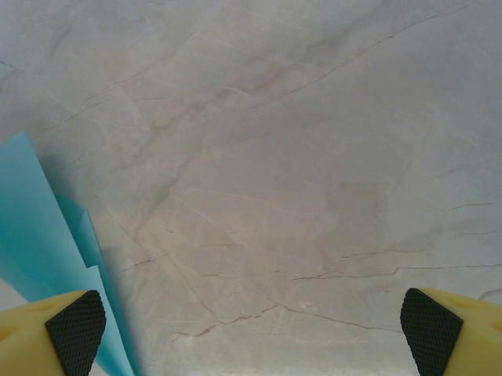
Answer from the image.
Question: Need the left-right offset of the blue paper near (39,227) wrt the fingertips. I need it in cm. Format: JSON Count right as positive.
Answer: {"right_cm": -14}

Question: How far must I push the gripper forward so the fingertips line up with the blue paper near (39,227)? I need it in cm. Format: JSON
Answer: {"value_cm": 10}

